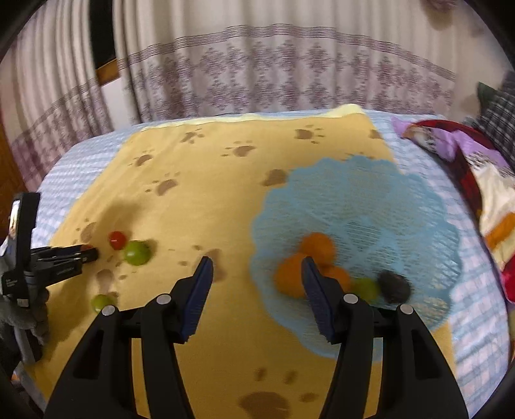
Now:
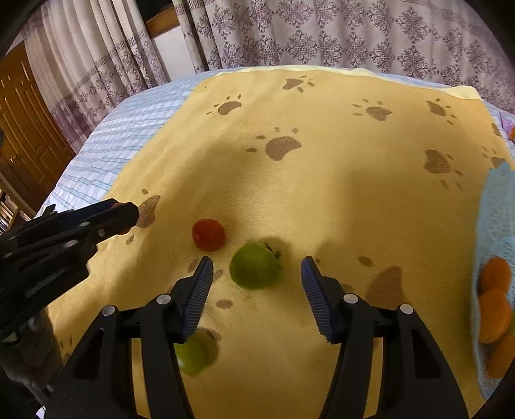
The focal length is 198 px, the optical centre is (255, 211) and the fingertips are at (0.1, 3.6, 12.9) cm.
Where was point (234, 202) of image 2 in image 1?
[132, 221]
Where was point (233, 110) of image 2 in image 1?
[145, 162]
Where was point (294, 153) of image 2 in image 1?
[172, 189]
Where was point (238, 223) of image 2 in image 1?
[133, 233]
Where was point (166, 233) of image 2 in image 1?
[98, 244]
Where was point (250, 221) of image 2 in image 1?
[139, 231]
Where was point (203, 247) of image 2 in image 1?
[115, 248]
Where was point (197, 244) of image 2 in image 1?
[111, 245]
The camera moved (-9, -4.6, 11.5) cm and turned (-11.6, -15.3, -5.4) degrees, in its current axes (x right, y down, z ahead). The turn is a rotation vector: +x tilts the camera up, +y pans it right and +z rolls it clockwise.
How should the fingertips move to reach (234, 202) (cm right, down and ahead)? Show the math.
Same point in image 1: (132, 221)
Lens distortion: too large to triangulate
Depth by eye ≈ 18.5 cm
Right of the camera = (x − centre x) × depth ÷ focal length = (234 − 255) × 18.5 ÷ 198 = -2.0 cm
Down from the camera = (y − centre y) × depth ÷ focal length = (202 − 211) × 18.5 ÷ 198 = -0.8 cm
Offset = (right, down, depth) − fingertips = (-2.0, -0.8, 18.5) − (0.1, 3.6, 12.9) = (-2.1, -4.4, 5.6) cm
Between the fingers? no
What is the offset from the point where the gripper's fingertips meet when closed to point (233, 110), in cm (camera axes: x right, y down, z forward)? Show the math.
Same point in image 1: (145, 162)
Lens distortion: too large to triangulate
Depth by eye ≈ 28.9 cm
Right of the camera ≈ -3.5 cm
Down from the camera ≈ -16.2 cm
Offset = (right, down, depth) − fingertips = (-3.5, -16.2, 28.9) − (0.1, 3.6, 12.9) = (-3.6, -19.8, 16.0) cm
Between the fingers? no
